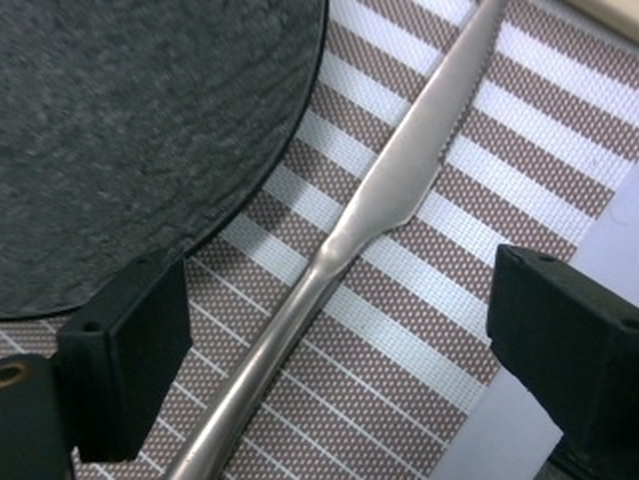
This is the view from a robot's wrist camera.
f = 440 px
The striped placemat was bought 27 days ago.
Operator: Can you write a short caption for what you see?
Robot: A silver knife lies on a striped placemat beside a round dark object.
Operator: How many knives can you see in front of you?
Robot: There is one knife.
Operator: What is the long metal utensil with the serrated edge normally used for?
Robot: Cutting food
Operator: How far from the camera would you say pixel <154, 49> is? Reply in plain English.
Robot: Pixel <154, 49> lies at roughly 0.163 metres from the camera.
Operator: dist the dark plate @ <62, 129> to the striped placemat @ <482, 159>? Reply in plain English.
Robot: In the real scene, the dark plate @ <62, 129> and the striped placemat @ <482, 159> are separated by 0.158 metres, point to point.
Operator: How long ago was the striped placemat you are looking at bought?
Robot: It was bought 27 days ago.
Operator: What's the distance to the knife @ <362, 215> from the camera position? Reply in plain English.
Robot: In camera coordinates, the knife @ <362, 215> has a depth of 0.158 metres.
